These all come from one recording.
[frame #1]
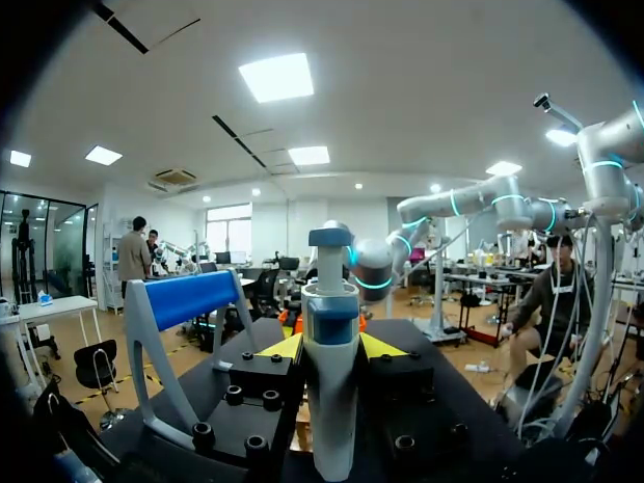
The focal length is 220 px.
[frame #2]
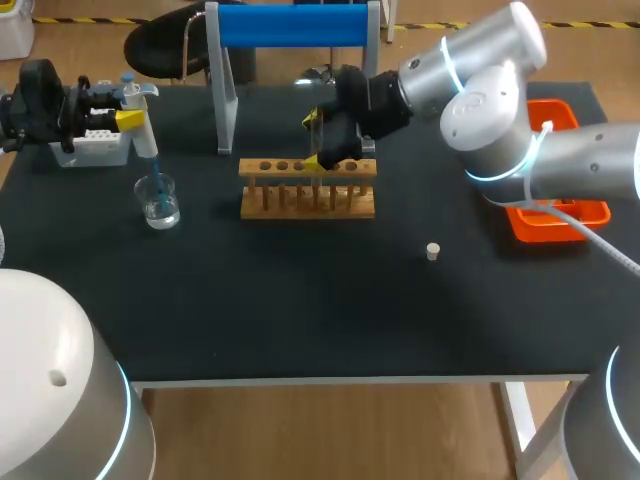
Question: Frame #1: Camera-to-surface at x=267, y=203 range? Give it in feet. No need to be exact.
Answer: 19 feet

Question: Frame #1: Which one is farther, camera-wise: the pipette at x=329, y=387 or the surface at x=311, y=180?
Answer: the surface at x=311, y=180

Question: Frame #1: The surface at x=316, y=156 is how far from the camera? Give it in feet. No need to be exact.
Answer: 11 feet

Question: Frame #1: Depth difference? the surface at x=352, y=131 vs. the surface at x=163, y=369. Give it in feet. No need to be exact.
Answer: 8 feet

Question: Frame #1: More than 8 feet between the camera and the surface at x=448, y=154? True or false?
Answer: true

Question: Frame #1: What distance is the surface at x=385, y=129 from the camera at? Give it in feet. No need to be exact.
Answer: 8 feet

